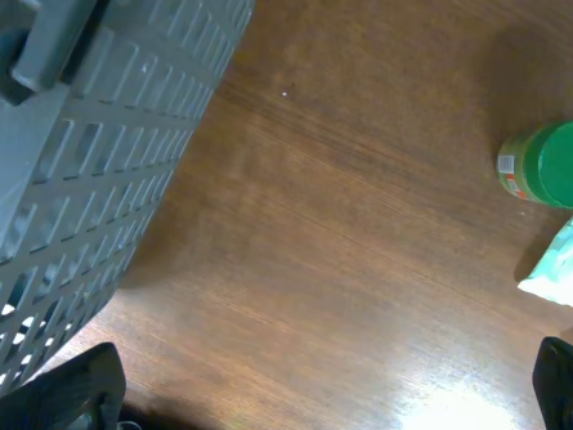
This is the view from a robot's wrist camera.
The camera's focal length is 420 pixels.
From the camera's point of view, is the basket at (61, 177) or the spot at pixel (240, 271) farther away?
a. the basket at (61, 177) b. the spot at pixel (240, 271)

b.

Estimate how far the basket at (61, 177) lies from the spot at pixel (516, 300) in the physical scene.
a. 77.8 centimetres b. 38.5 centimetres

b.

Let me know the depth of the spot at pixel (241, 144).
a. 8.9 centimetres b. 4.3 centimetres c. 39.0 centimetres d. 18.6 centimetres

c.

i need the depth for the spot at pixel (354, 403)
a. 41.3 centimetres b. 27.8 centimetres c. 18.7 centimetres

a.

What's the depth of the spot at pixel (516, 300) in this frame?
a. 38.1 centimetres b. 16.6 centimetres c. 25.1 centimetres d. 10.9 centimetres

a.

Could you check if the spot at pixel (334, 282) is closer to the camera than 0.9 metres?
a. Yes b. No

a.

